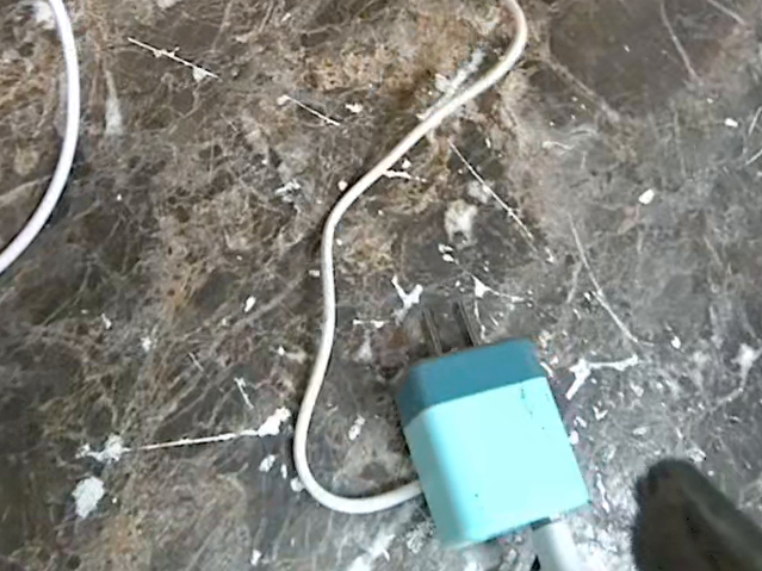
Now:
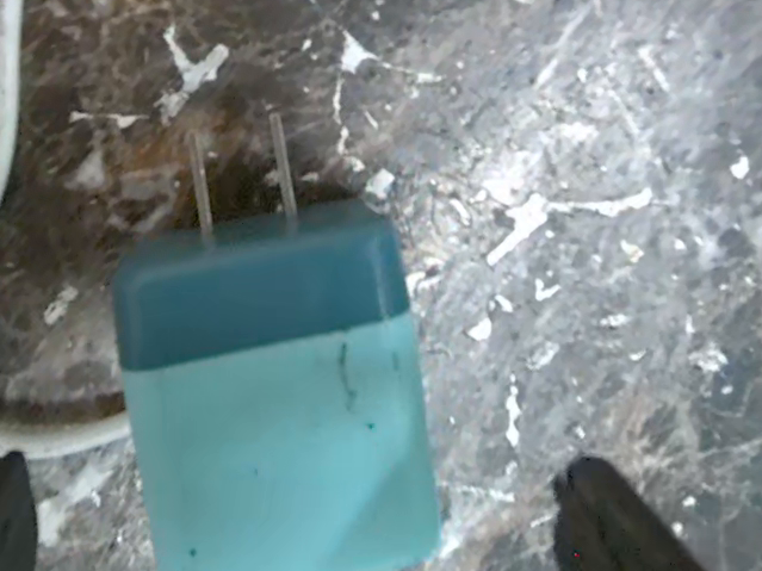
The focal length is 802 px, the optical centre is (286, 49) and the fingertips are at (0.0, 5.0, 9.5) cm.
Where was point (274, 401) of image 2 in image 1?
[497, 415]
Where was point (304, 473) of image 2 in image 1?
[517, 449]
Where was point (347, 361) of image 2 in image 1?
[525, 397]
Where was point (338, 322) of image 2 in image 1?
[518, 378]
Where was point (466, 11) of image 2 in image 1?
[526, 266]
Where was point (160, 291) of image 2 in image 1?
[433, 369]
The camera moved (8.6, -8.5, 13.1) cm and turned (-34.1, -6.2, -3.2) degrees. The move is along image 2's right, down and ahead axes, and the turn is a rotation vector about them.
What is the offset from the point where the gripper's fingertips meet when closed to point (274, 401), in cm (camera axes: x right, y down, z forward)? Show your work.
Same point in image 1: (497, 415)
Lens distortion: small
Corrected for the turn = (497, 415) rotated by (34.1, 6.2, 3.2) degrees = (566, -70)
Parallax in y = -70 - 401 = -471 px
Pixels from centre = -70 - 49 = -119 px
Depth = (focal length × move down - pixels from centre × move ahead) / parallax = (802 × (-8.5) - (-119) × 13.1) / (-471) = (-6817 - (-1558.9)) / (-471) = -5258.1 / (-471) = 11.2 cm
Right of the camera ≈ -0.2 cm
Down from the camera ≈ 4.6 cm
Offset = (right, down, depth) - fingertips = (-0.2, 4.6, 11.2) - (0.0, 5.0, 9.5) = (-0.2, -0.4, 1.7) cm
Would closing now pinch that exact spot? no
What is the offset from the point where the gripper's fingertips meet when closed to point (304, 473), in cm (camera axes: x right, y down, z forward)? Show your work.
Same point in image 1: (517, 449)
Lens distortion: small
Corrected for the turn = (517, 449) rotated by (34.1, 6.2, 3.2) degrees = (578, -40)
Parallax in y = -40 - 473 = -513 px
Pixels from centre = -40 - 49 = -89 px
Depth = (focal length × move down - pixels from centre × move ahead) / parallax = (802 × (-8.5) - (-89) × 13.1) / (-513) = (-6817 - (-1165.9)) / (-513) = -5651.1 / (-513) = 11.0 cm
Right of the camera ≈ 0.3 cm
Down from the camera ≈ 5.5 cm
Offset = (right, down, depth) - fingertips = (0.3, 5.5, 11.0) - (0.0, 5.0, 9.5) = (0.3, 0.5, 1.5) cm
Would closing now pinch that exact spot? maybe
